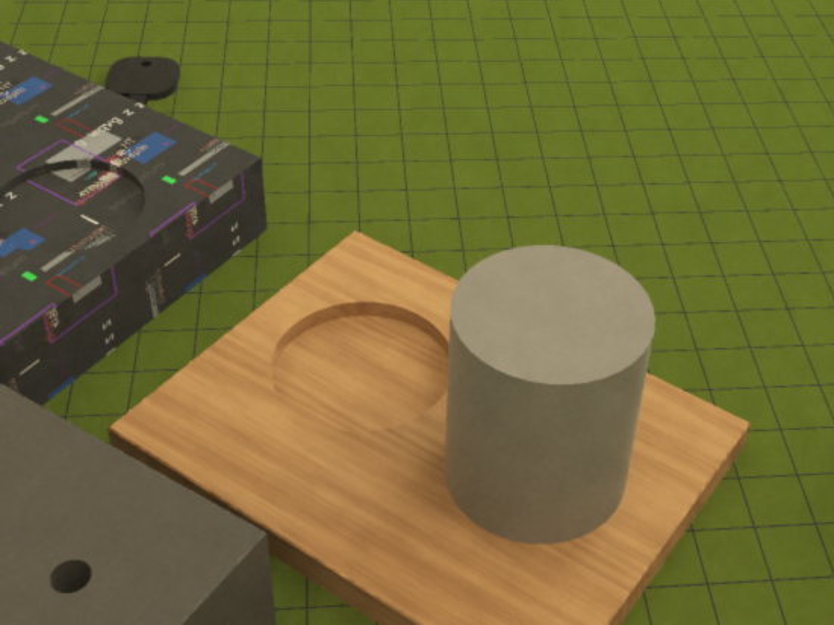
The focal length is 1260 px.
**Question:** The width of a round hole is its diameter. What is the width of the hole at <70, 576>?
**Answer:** 0.8 cm.

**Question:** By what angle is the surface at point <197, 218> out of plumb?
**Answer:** 0 deg.

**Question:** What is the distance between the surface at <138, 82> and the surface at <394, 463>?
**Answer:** 21.7 cm.

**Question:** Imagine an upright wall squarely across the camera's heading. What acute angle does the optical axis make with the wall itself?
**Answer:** 47 deg.

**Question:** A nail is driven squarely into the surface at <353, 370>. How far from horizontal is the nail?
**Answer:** 90 deg.

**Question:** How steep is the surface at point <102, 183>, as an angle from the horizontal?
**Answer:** 0 deg.

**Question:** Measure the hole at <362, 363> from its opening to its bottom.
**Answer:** 0.6 cm.

